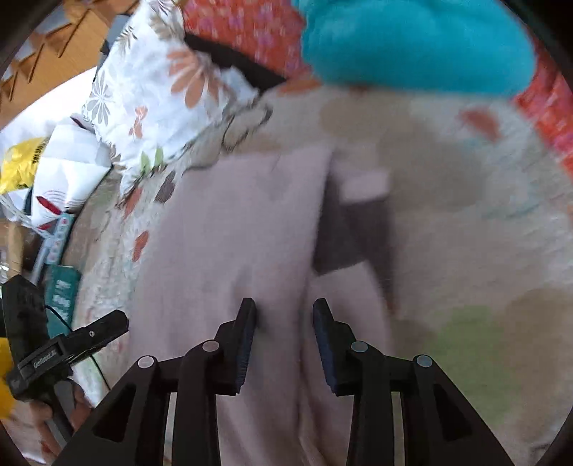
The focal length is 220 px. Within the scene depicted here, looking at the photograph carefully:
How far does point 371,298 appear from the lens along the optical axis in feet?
0.399

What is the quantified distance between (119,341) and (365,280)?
0.363m

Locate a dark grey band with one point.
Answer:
(351, 229)

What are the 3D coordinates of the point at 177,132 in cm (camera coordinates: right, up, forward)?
(-21.6, 23.4, 37.1)

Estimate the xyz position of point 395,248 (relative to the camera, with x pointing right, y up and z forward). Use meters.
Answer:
(0.083, -0.002, 0.148)

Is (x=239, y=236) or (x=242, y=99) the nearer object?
(x=239, y=236)

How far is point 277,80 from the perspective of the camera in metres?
0.374

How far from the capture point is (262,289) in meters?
0.129

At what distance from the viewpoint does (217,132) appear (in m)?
0.360

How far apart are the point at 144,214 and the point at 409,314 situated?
0.466 m

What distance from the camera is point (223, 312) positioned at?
0.130 meters

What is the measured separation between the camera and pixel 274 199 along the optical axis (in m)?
0.163

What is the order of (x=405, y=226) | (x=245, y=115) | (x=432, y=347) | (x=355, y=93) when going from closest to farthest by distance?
1. (x=432, y=347)
2. (x=405, y=226)
3. (x=355, y=93)
4. (x=245, y=115)

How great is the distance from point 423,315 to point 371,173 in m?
0.125

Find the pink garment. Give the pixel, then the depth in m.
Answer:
[229, 229], 0.164 m

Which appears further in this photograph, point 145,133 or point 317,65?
point 145,133

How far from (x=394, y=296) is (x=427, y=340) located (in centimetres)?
3.9

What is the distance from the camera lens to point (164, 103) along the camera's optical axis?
322mm

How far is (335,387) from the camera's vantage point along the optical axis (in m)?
0.062
